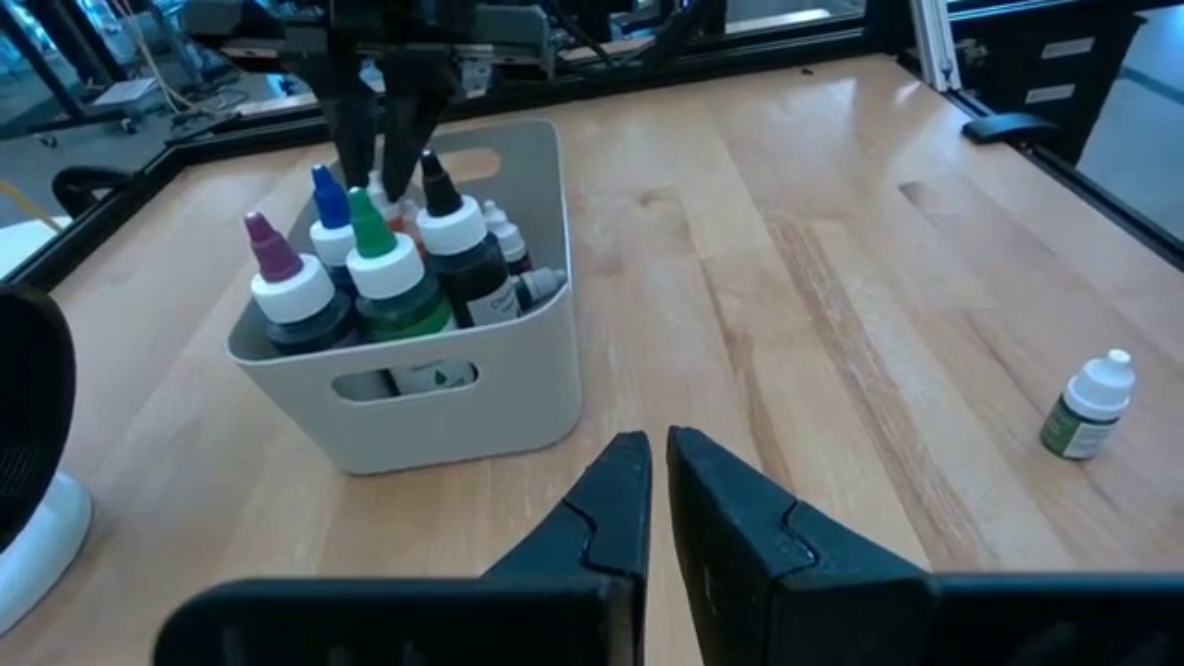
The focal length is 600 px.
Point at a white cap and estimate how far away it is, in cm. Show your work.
Position in the image: (289, 298)
Opposite edges: (259, 306), (327, 276)
Apparent size = √((327 - 259)² + (306 - 276)²) = 74 px
Actual size ≈ 2.7 cm
Distance = focal length · actual size / apparent size = 600 · 2.7 / 74 = 21.9 cm
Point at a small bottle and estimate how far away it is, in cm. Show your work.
Position in the image: (1096, 398)
Opposite edges: (1059, 454), (1124, 352)
Apparent size = √((1124 - 1059)² + (454 - 352)²) = 121 px
Actual size ≈ 4.6 cm
Distance = focal length · actual size / apparent size = 600 · 4.6 / 121 = 22.8 cm
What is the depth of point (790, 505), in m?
0.073
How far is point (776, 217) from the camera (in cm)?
39.7
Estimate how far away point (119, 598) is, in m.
0.252
